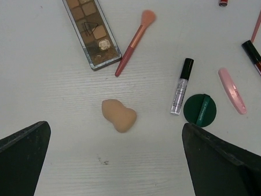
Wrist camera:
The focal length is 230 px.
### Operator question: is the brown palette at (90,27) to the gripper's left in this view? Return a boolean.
True

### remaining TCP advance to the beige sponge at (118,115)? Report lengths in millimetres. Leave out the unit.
106

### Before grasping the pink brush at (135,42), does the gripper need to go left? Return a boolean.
False

